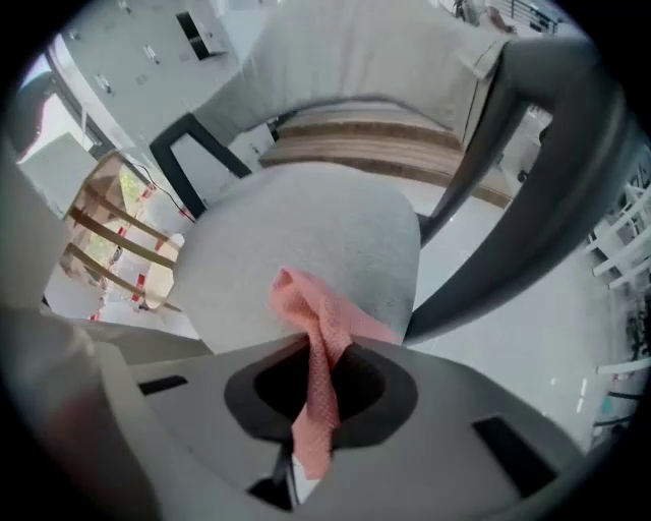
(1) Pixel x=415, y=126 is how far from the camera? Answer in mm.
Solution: Somewhere near 721 mm.
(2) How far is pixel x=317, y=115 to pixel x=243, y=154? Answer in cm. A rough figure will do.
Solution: I'd say 73 cm.
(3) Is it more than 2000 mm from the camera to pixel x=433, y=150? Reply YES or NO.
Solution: NO
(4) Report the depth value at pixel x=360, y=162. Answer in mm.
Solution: 822 mm or so.
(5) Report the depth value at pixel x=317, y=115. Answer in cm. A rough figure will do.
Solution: Maybe 107 cm.
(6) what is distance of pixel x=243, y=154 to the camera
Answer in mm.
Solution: Its depth is about 977 mm.
